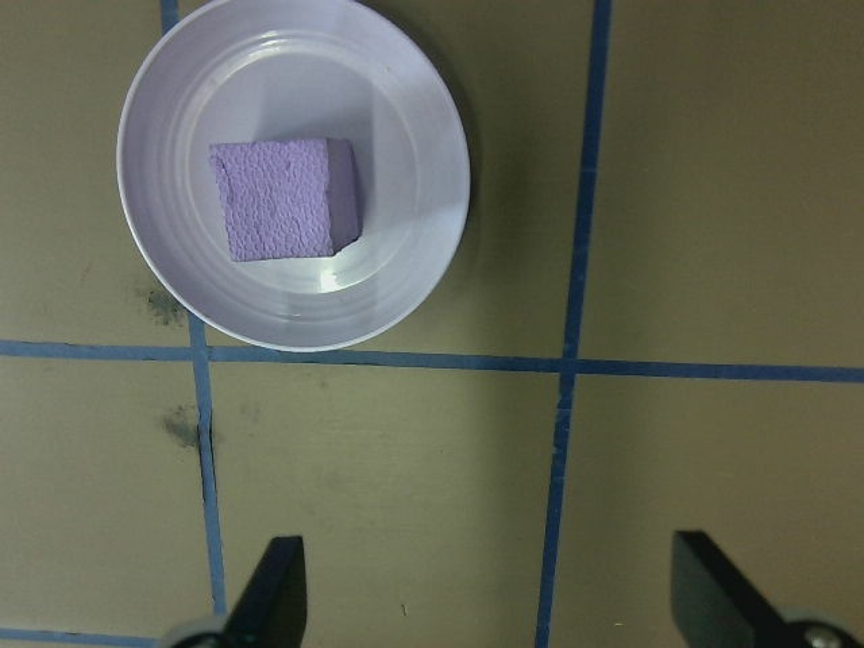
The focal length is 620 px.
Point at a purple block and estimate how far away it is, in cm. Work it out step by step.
Position in the image: (286, 192)
Opposite edges: (221, 202), (353, 195)
Span in the image = √((353 − 221)² + (202 − 195)²) = 132 px
Physical span ≈ 7.2 cm
Depth = focal length × physical span / span in the image = 620 × 7.2 / 132 = 33.8 cm
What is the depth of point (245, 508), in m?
0.440
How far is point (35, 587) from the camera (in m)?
0.467
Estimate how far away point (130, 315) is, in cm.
40.3
